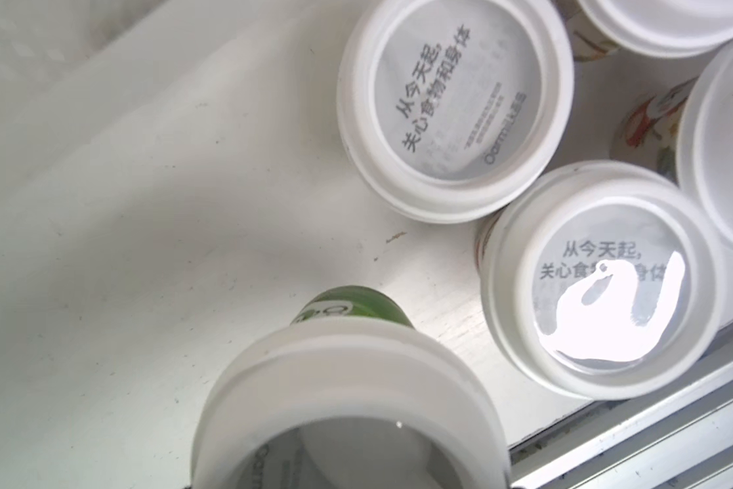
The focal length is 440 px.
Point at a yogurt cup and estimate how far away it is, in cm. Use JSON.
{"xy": [457, 63], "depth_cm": 13.7}
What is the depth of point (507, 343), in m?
0.14
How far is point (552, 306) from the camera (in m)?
0.14
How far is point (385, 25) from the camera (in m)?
0.12
